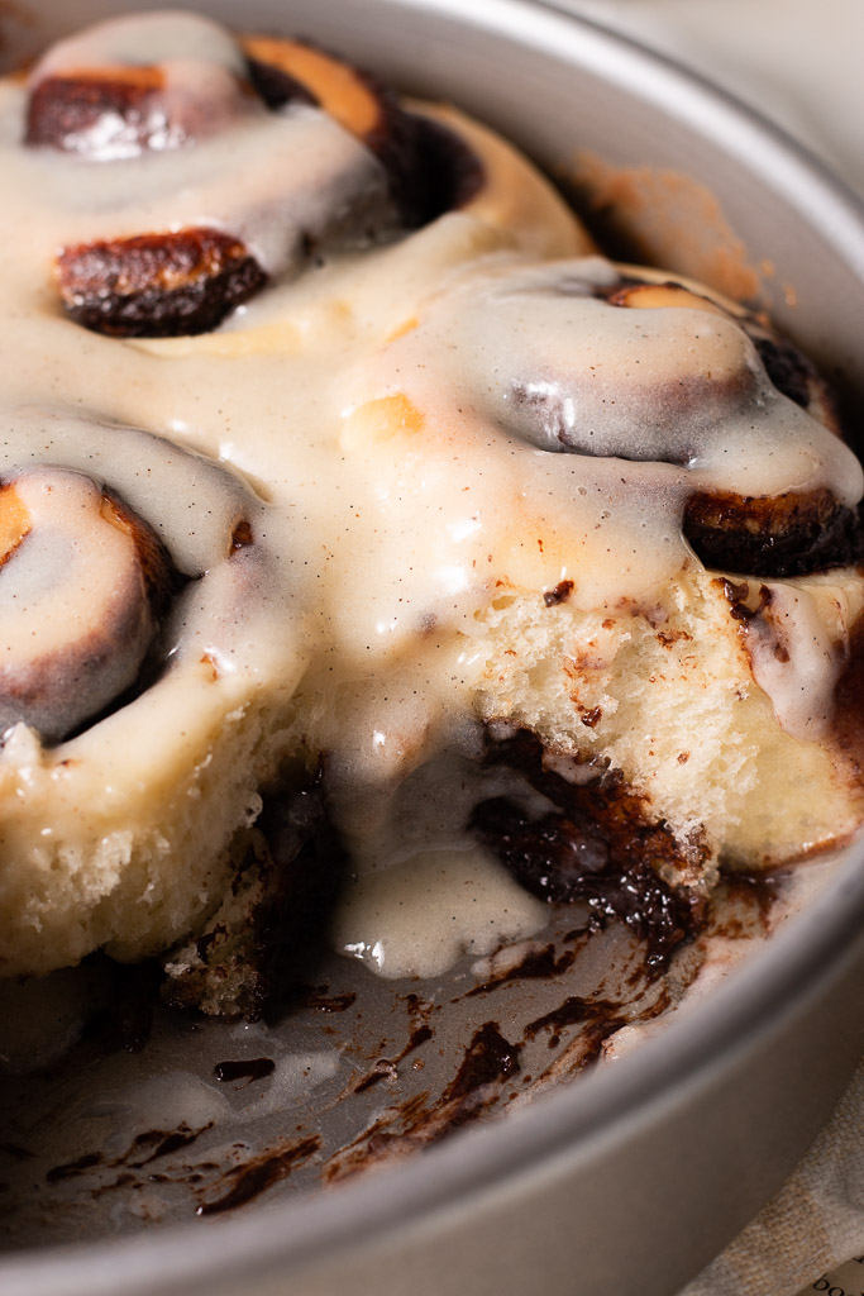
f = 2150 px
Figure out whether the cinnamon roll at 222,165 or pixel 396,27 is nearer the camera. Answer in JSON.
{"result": "cinnamon roll at 222,165"}
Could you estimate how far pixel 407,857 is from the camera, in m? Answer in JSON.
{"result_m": 0.315}
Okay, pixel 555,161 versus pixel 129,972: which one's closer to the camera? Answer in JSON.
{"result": "pixel 129,972"}
